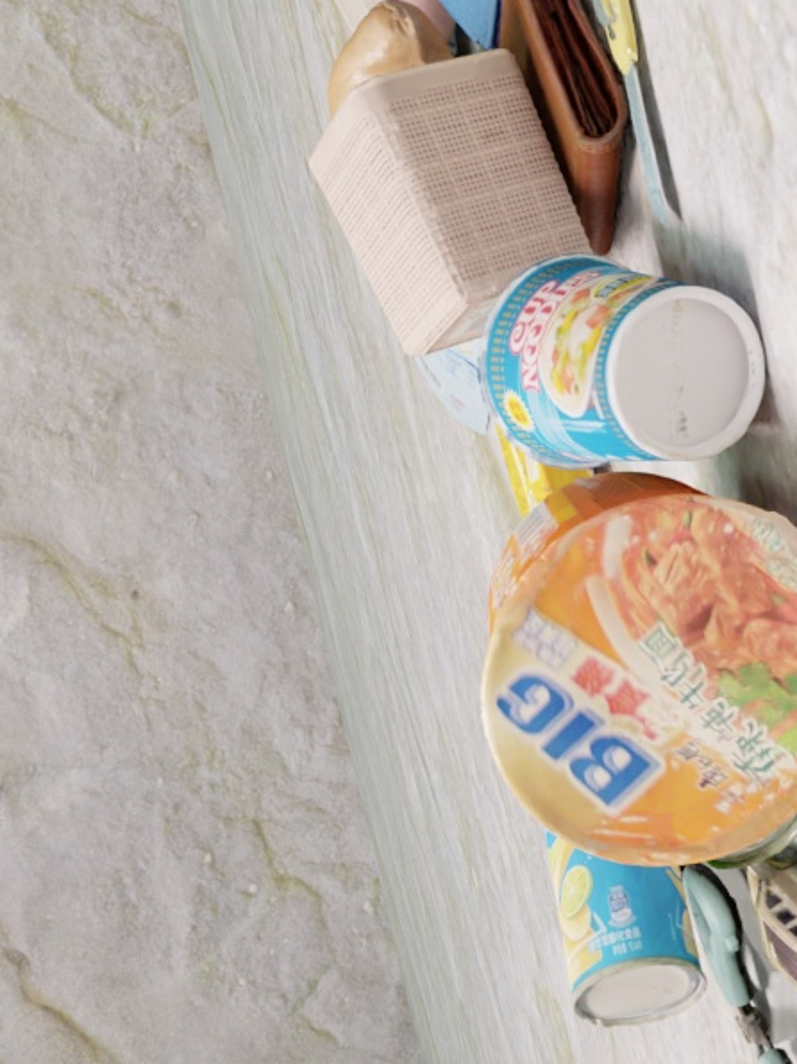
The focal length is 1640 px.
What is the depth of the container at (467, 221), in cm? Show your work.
Edge pixels: (378, 76), (483, 334)
True size: about 13.1 cm
Apparent size = sqrt((483 - 378)^2 + (334 - 76)^2) = 279 px
Distance = focal length * true size / apparent size = 1640 * 13.1 / 279 = 77.0 cm
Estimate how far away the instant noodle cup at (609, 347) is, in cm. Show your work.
Edge pixels: (483, 364), (766, 366)
True size: about 12.0 cm
Apparent size = sqrt((766 - 483)^2 + (366 - 364)^2) = 283 px
Distance = focal length * true size / apparent size = 1640 * 12.0 / 283 = 69.5 cm
